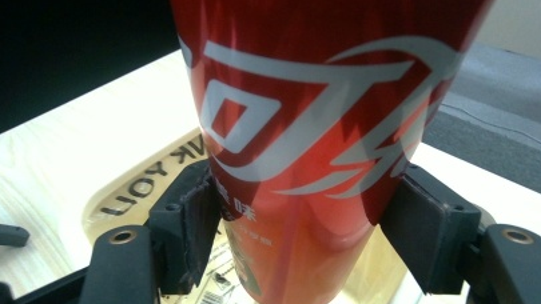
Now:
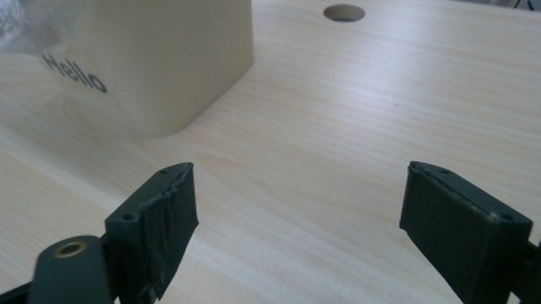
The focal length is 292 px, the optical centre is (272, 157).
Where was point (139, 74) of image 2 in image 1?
out of view
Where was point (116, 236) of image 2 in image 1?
on the gripper
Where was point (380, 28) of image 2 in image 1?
hidden
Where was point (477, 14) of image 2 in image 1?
out of view
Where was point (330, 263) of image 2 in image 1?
out of view
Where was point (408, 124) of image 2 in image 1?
out of view
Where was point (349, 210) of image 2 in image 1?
out of view
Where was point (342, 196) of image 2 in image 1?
out of view
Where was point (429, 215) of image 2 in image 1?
on the gripper
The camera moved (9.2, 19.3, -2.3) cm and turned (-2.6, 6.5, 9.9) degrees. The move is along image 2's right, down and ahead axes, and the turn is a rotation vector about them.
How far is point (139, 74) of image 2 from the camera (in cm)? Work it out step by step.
Same point in image 1: out of view, so can't triangulate
Depth ~ 18.4 cm
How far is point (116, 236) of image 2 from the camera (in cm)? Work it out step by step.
Same point in image 1: it moves with the camera, so can't triangulate
Depth ~ 6.4 cm
